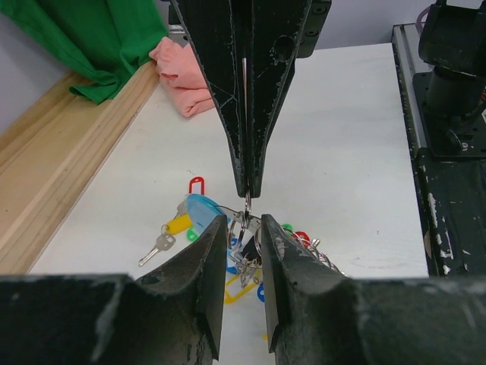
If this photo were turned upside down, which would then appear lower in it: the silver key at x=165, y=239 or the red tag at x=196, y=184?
the red tag
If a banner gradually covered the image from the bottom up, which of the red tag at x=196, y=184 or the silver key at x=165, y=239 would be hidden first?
the silver key
